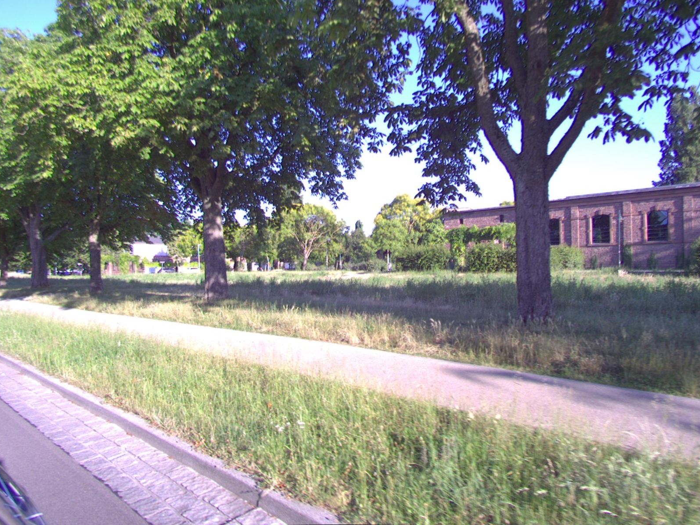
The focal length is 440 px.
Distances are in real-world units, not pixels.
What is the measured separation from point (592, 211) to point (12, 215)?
164 feet

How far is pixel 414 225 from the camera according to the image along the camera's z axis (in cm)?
5506

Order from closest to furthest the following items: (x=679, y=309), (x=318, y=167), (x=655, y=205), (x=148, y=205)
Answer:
(x=679, y=309)
(x=318, y=167)
(x=148, y=205)
(x=655, y=205)

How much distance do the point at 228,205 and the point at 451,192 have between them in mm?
8839

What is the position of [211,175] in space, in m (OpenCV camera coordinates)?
(-4.34, -2.66, 13.58)

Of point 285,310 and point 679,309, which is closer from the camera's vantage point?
point 679,309

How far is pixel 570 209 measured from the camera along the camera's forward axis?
41792 mm

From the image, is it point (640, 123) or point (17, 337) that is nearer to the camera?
point (640, 123)

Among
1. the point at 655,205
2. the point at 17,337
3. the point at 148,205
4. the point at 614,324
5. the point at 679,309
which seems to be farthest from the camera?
the point at 655,205

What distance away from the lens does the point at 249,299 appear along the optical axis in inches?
420

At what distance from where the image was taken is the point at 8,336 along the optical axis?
25.4ft

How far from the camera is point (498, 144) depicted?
7603 mm

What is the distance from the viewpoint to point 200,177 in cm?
1428

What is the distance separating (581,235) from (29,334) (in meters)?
43.6

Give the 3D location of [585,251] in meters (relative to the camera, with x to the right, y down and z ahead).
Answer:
(21.95, -1.04, 41.02)

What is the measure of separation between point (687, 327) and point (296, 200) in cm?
1317

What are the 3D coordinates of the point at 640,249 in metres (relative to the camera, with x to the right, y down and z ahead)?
(25.20, -1.14, 38.24)

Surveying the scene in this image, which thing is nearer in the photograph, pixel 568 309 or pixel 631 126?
pixel 631 126

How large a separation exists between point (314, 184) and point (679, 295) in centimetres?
1188

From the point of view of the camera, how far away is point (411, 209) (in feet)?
168

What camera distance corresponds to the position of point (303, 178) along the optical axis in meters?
16.7

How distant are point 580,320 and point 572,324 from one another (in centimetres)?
48

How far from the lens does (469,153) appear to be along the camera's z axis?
11995 millimetres
